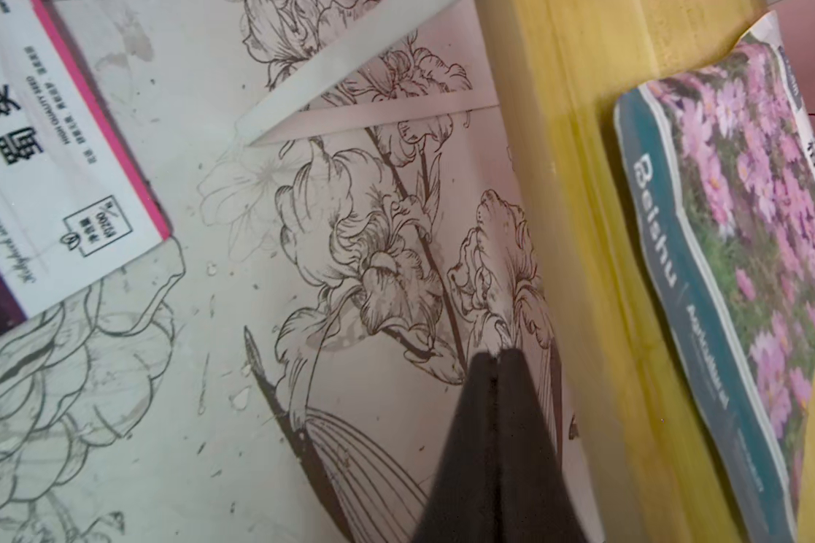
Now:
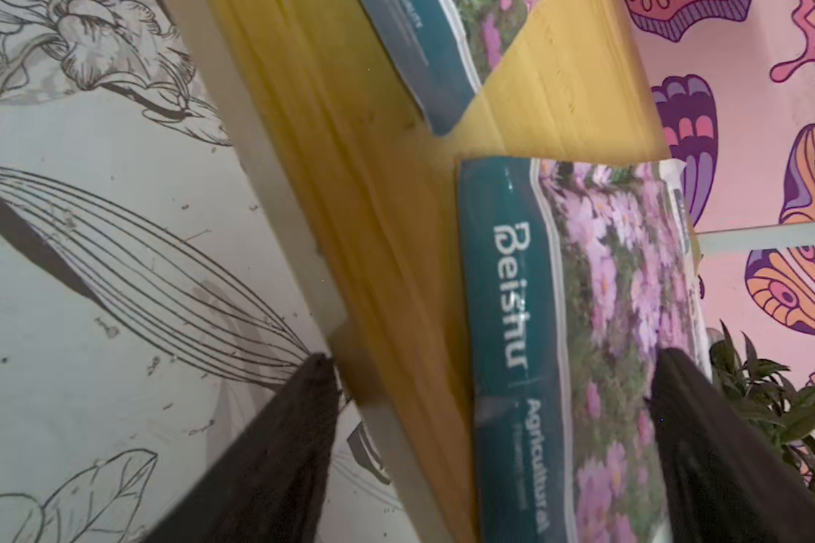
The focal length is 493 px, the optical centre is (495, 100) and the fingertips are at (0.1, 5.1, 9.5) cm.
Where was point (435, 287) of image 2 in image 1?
out of view
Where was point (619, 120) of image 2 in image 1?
out of view
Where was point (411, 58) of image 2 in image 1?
[757, 527]
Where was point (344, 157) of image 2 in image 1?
out of view
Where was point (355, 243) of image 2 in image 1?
out of view
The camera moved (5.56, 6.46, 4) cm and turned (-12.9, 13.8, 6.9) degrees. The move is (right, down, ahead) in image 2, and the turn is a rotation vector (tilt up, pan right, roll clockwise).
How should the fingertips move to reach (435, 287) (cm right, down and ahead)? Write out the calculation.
Match in image 1: out of view, so can't triangulate
Depth ≈ 10.1 cm
Right of the camera ≈ -1.2 cm
Down from the camera ≈ 3.6 cm
Offset = (right, down, depth) - fingertips = (-1.2, 3.6, 10.1) - (0.1, 5.1, 9.5) = (-1.3, -1.5, 0.6) cm
Between the fingers? maybe
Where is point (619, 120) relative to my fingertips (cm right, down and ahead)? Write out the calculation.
Match in image 1: out of view, so can't triangulate
Depth ≈ 20.5 cm
Right of the camera = (x - centre x) * depth / focal length = (619 - 495) * 20.5 / 493 = 5.2 cm
Down from the camera = (y - centre y) * depth / focal length = (120 - 100) * 20.5 / 493 = 0.8 cm
Offset = (right, down, depth) - fingertips = (5.2, 0.8, 20.5) - (0.1, 5.1, 9.5) = (5.1, -4.3, 11.0) cm
Between the fingers? no
